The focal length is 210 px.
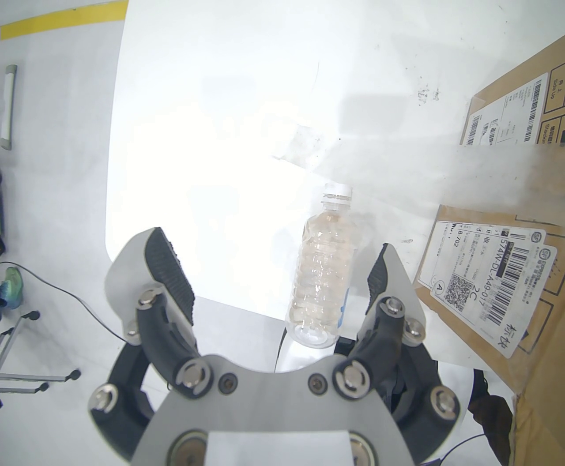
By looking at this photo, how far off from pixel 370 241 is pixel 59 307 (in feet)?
5.804

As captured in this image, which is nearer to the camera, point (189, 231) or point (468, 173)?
point (468, 173)

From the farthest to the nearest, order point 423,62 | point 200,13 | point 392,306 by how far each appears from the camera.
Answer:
point 200,13
point 423,62
point 392,306

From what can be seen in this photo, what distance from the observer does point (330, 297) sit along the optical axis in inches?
8.83

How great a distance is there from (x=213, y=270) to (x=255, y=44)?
0.971ft

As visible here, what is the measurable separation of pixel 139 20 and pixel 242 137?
224mm

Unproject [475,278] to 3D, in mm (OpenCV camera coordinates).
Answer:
(166, 36, 165)

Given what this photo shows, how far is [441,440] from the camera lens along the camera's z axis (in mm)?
52

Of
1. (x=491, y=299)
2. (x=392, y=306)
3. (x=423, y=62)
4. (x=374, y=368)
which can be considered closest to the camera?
(x=374, y=368)

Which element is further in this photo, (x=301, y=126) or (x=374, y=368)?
(x=301, y=126)

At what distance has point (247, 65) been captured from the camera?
249 mm

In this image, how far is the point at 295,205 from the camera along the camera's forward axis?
10.60 inches

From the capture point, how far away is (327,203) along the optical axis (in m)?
0.223

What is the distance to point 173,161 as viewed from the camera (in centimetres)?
28.7

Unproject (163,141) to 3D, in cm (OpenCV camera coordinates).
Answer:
(-15.3, -12.9, 28.4)

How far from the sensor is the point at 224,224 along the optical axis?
0.290m

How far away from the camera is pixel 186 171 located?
0.939 ft

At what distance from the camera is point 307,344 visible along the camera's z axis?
0.757ft

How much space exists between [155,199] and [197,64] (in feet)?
0.618

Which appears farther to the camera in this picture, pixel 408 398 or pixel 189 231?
pixel 189 231

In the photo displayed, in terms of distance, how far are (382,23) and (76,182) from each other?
4.619ft

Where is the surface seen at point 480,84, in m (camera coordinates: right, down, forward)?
(0.229, -0.167, 0.209)

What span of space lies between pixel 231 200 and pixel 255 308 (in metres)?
0.157
